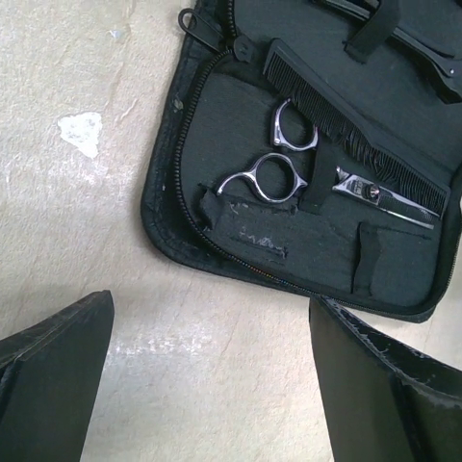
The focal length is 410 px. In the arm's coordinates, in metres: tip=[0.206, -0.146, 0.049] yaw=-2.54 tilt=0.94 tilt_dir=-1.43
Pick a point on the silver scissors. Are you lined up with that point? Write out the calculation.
Silver scissors: pixel (353, 185)
Where the gripper would land if lowered vertically: (164, 286)
Offset right in the image ≈ 0.105 m
Offset up in the image ≈ 0.049 m
Image right, in the arm's axes = (cos(yaw), sin(yaw)) = (cos(-2.54), sin(-2.54)) = (-0.824, -0.566)
Image up, in the arm's axes = (-sin(yaw), cos(yaw)) = (0.566, -0.824)
Move = offset right × image right + offset up × image up = 0.105 × (-0.824, -0.566) + 0.049 × (0.566, -0.824) = (-0.059, -0.100) m
New position = tip + move = (0.206, -0.146) + (-0.059, -0.100) = (0.147, -0.246) m
Distance to move = √((-0.059)² + (-0.100)²) = 0.116 m
Lined up (within 0.02 m)? 0.116 ≥ 0.02, so no
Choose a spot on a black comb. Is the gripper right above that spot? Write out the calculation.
Black comb: pixel (295, 79)
Where the gripper would land if lowered vertically: (164, 286)
Offset right in the image ≈ 0.058 m
Offset up in the image ≈ 0.096 m
Image right, in the arm's axes = (cos(yaw), sin(yaw)) = (cos(-2.54), sin(-2.54)) = (-0.824, -0.566)
Image up, in the arm's axes = (-sin(yaw), cos(yaw)) = (0.566, -0.824)
Move = offset right × image right + offset up × image up = 0.058 × (-0.824, -0.566) + 0.096 × (0.566, -0.824) = (0.007, -0.112) m
New position = tip + move = (0.206, -0.146) + (0.007, -0.112) = (0.213, -0.258) m
Distance to move = √(0.007² + (-0.112)²) = 0.112 m
Lined up (within 0.02 m)? 0.112 ≥ 0.02, so no
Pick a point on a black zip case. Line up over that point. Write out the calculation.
Black zip case: pixel (394, 72)
Where the gripper would land if lowered vertically: (164, 286)
Offset right in the image ≈ 0.128 m
Offset up in the image ≈ 0.112 m
Image right, in the arm's axes = (cos(yaw), sin(yaw)) = (cos(-2.54), sin(-2.54)) = (-0.824, -0.566)
Image up, in the arm's axes = (-sin(yaw), cos(yaw)) = (0.566, -0.824)
Move = offset right × image right + offset up × image up = 0.128 × (-0.824, -0.566) + 0.112 × (0.566, -0.824) = (-0.042, -0.165) m
New position = tip + move = (0.206, -0.146) + (-0.042, -0.165) = (0.164, -0.311) m
Distance to move = √((-0.042)² + (-0.165)²) = 0.170 m
Lined up before moving (within 0.02 m)? 0.170 ≥ 0.02, so no
